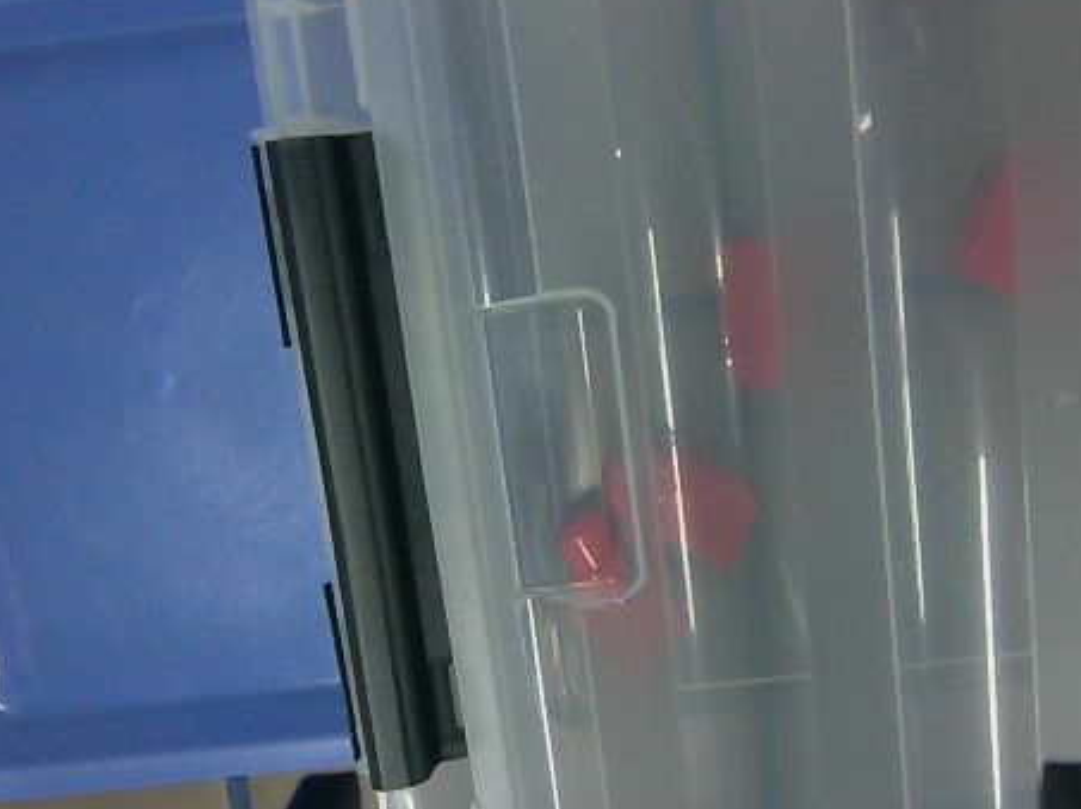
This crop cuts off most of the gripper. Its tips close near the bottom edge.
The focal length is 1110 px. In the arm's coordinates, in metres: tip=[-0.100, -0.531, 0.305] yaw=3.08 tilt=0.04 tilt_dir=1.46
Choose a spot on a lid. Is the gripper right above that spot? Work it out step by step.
Lid: pixel (79, 509)
Going straight down, the gripper lands at: (644, 424)
Offset right in the picture ≈ -0.237 m
Offset up in the picture ≈ -0.031 m
Picture right, in the arm's axes = (cos(yaw), sin(yaw)) = (cos(3.08), sin(3.08)) = (-0.998, 0.062)
Picture up, in the arm's axes = (-sin(yaw), cos(yaw)) = (-0.062, -0.998)
Move = offset right * picture right + offset up * picture up = -0.237 * (-0.998, 0.062) + (-0.031) * (-0.062, -0.998) = (0.238, 0.016) m
Goal = tip + move = (-0.100, -0.531) + (0.238, 0.016) = (0.138, -0.515) m
Distance to move = sqrt(0.238^2 + 0.016^2) = 0.239 m
Lined up (within 0.02 m)? 0.239 >= 0.02, so no
